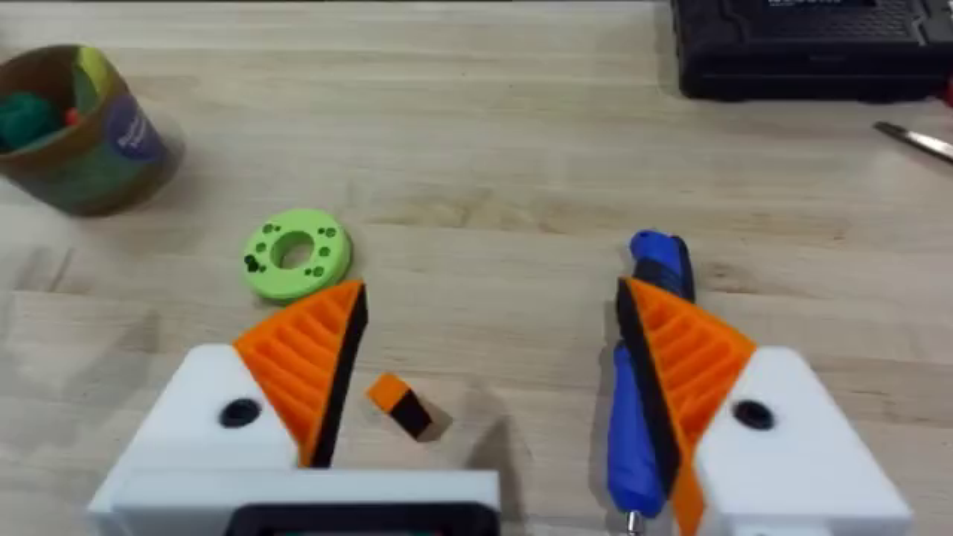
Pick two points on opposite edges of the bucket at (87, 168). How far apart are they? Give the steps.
Actual size ~ 14.8 cm
Edges: (83, 46), (83, 213)
Size in pixels = 213 - 46 = 167 px
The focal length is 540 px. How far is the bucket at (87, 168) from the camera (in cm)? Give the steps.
Distance from the camera = focal length * actual size / size in pixels = 540 * 14.8 / 167 = 47.9 cm
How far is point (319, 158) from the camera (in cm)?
53.6
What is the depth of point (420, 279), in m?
0.46
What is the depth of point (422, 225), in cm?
48.6
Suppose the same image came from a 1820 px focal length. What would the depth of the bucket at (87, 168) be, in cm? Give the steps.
Distance from the camera = focal length * actual size / size in pixels = 1820 * 14.8 / 167 = 161.3 cm
